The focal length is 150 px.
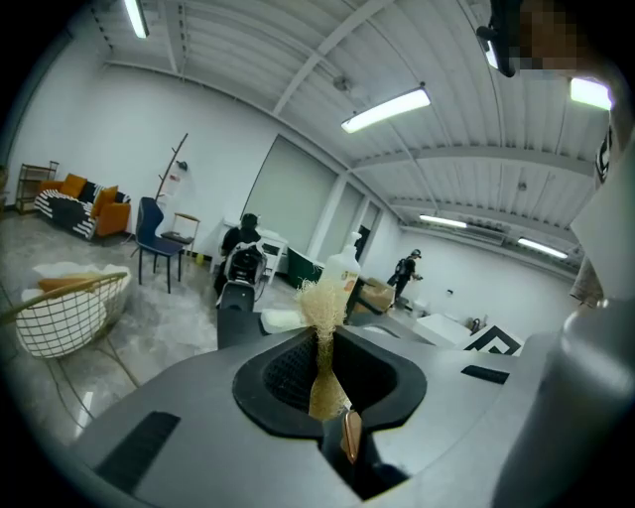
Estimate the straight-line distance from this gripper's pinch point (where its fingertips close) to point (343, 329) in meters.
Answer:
0.015

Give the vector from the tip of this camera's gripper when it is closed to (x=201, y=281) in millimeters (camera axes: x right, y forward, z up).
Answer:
(-1555, 1500, -300)

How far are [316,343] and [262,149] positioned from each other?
313.0cm

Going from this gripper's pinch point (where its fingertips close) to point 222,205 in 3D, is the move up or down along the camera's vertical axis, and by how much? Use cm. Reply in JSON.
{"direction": "up", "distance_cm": 85.3}

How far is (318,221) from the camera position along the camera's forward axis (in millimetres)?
3460

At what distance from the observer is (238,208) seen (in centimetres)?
236.0

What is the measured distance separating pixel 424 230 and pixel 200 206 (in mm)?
5736

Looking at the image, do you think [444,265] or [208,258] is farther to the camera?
[444,265]

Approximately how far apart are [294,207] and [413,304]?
408.5cm

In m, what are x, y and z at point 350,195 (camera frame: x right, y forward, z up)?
(0.736, 3.793, 1.528)

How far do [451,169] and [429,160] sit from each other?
0.529 m

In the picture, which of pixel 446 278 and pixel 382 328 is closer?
pixel 382 328

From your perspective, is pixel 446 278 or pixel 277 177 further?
pixel 446 278

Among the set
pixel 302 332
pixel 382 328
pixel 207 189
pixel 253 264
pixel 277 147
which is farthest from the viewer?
pixel 277 147

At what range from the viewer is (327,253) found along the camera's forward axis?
387.6 cm

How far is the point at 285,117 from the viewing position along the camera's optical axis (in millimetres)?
2102

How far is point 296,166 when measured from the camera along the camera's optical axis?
2796 millimetres

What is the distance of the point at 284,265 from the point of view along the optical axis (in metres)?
2.902

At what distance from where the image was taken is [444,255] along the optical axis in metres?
3.759

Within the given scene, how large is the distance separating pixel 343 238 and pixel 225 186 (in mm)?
3007

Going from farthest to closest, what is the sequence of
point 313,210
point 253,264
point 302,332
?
point 313,210, point 253,264, point 302,332

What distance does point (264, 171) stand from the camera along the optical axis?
248.6 centimetres

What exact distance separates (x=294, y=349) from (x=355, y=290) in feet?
1.467

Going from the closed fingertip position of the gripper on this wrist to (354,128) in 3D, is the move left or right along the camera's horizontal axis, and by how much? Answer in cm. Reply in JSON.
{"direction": "right", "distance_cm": 42.8}

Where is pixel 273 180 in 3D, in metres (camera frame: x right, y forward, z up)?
(-0.945, 2.635, 1.411)

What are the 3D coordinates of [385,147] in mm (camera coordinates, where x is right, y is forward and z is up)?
(1127, 2268, 1922)

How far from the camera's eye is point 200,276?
1.698 metres
